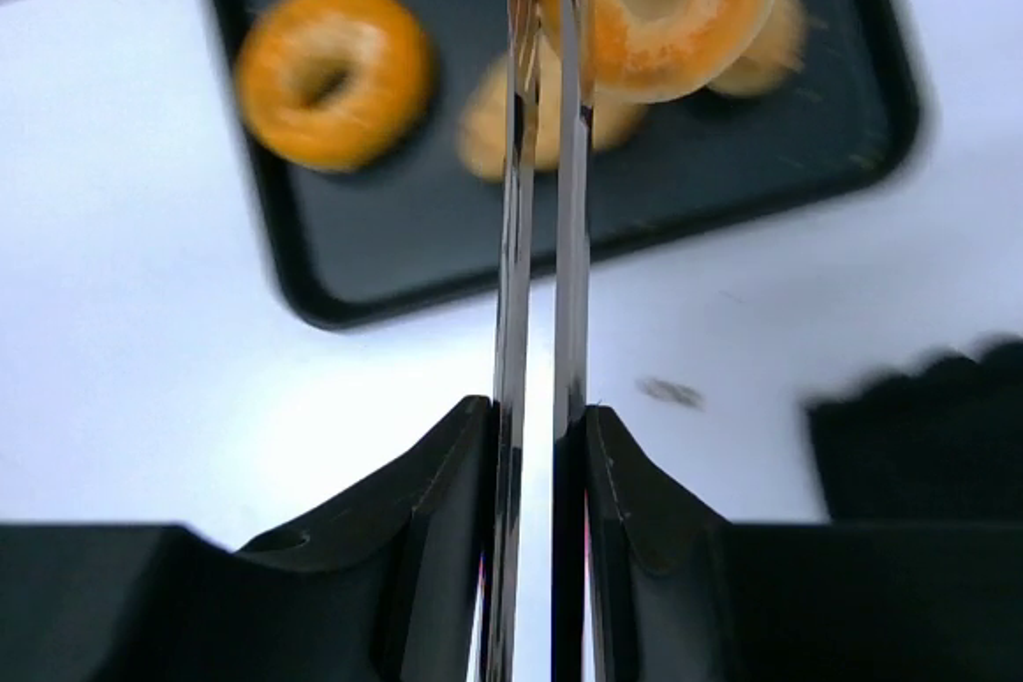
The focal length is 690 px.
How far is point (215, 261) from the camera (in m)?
0.378
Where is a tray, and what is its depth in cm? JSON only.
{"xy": [390, 238], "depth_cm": 37.1}
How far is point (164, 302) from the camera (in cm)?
37.9
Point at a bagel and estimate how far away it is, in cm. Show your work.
Location: (335, 67)
Opposite edges: (264, 144), (402, 6)
Size in pixels = sqrt((402 - 264)^2 + (144 - 6)^2) = 195 px
Actual size ≈ 9.7 cm
Distance from the camera = focal length * actual size / size in pixels = 690 * 9.7 / 195 = 34.3 cm
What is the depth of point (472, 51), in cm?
36.9
